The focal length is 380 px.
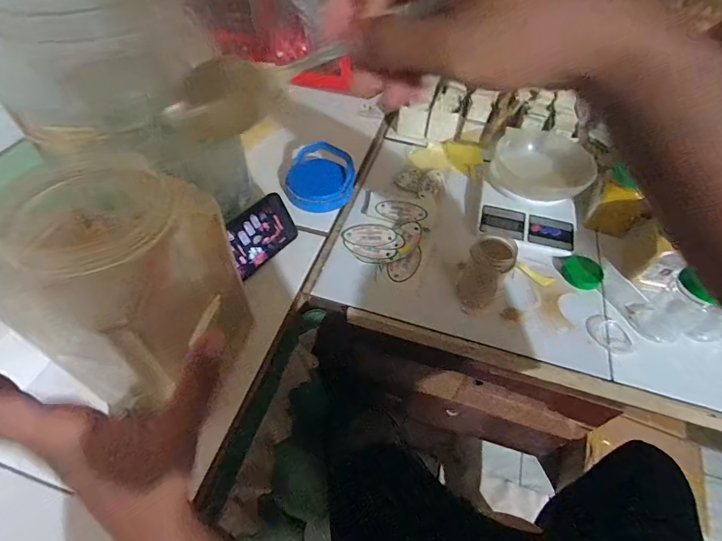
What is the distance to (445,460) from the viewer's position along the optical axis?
109.2 centimetres

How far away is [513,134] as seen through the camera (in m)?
0.67

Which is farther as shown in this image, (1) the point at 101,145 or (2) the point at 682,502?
(2) the point at 682,502

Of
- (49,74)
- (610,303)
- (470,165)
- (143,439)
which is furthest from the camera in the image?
(470,165)

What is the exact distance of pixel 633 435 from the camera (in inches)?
36.35

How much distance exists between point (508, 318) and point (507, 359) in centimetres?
5.5

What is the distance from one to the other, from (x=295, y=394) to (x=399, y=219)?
35.8 cm

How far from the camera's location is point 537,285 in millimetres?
560

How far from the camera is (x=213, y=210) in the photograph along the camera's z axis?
336 millimetres

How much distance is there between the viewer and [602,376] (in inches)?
18.61

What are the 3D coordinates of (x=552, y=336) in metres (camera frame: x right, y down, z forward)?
(0.253, 0.087, 0.507)

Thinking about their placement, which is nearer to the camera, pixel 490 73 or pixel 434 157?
pixel 490 73

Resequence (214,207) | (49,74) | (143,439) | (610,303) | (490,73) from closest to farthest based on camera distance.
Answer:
(490,73), (143,439), (214,207), (49,74), (610,303)

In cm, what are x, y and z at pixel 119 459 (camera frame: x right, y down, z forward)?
(-13.4, 10.5, 21.3)

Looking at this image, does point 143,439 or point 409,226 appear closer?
point 143,439

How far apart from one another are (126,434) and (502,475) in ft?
3.69

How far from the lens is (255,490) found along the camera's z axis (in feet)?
1.51

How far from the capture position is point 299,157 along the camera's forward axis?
0.65 m

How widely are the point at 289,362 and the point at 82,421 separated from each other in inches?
12.91

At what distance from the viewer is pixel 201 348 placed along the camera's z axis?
0.23m

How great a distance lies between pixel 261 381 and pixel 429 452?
804 millimetres

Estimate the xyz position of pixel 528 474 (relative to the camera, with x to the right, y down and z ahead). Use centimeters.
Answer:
(47.0, 57.2, 107.7)

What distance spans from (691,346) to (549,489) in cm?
75.6
